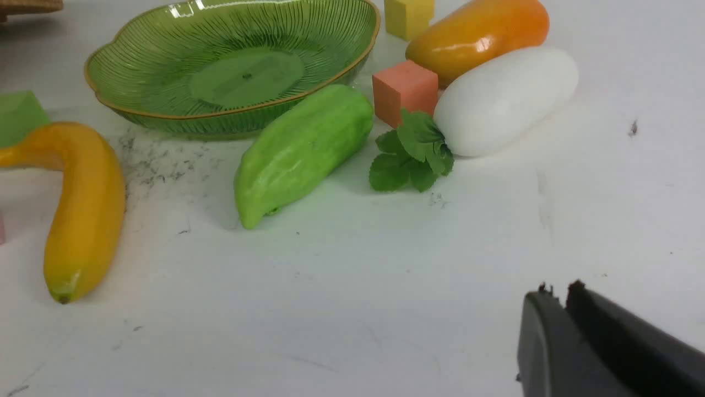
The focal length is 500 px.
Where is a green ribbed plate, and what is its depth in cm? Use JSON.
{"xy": [211, 64], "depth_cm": 48.2}
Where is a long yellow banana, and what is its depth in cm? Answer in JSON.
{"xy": [64, 146], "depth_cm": 34.3}
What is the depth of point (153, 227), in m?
0.326
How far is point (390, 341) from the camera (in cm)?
24.7
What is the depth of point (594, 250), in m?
0.275
